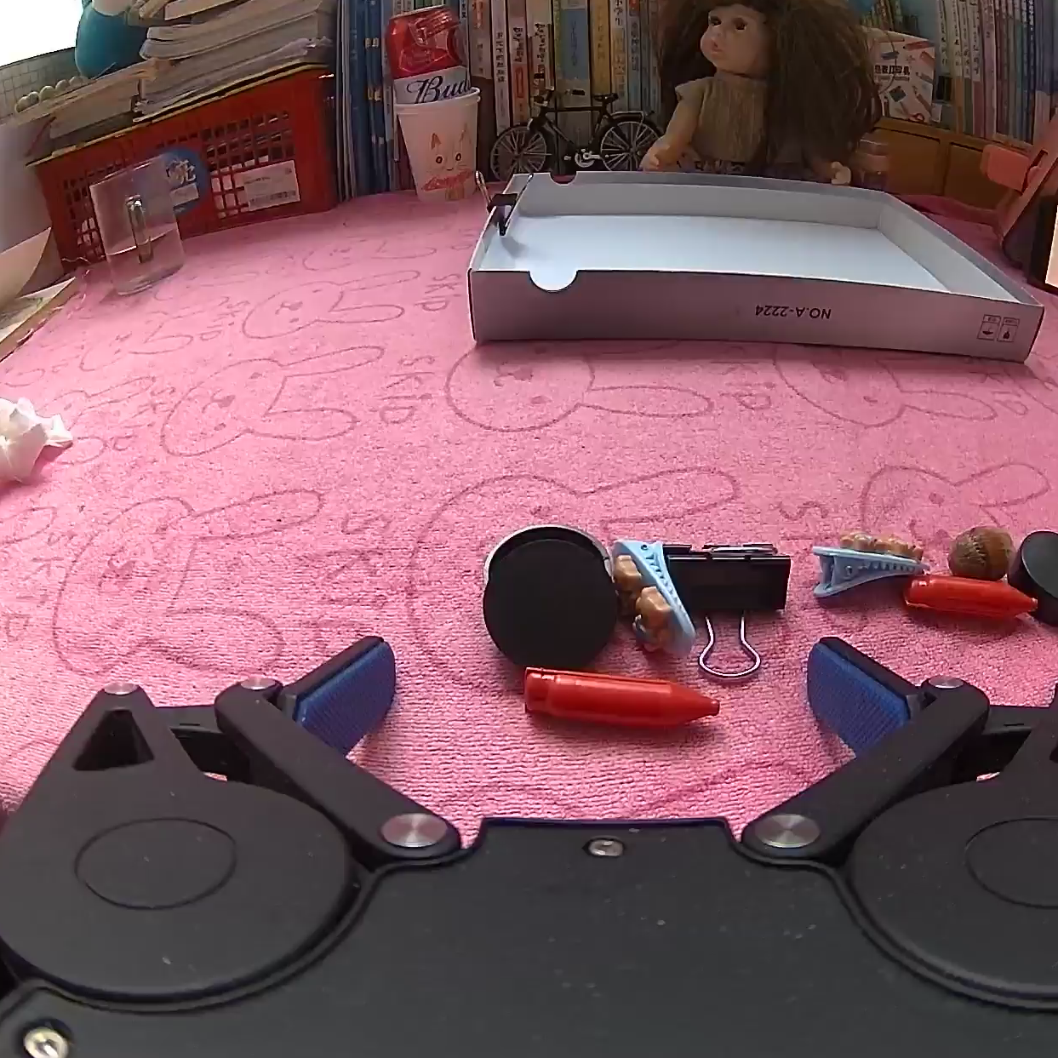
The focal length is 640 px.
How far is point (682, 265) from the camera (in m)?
0.366
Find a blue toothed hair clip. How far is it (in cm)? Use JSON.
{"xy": [652, 604], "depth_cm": 14.7}
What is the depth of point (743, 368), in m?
0.272
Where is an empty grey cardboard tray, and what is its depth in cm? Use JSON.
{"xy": [746, 311], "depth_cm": 28.0}
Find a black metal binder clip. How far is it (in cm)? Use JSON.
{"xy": [729, 583], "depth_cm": 16.6}
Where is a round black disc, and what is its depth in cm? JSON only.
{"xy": [550, 606], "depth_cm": 15.5}
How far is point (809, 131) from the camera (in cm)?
44.8
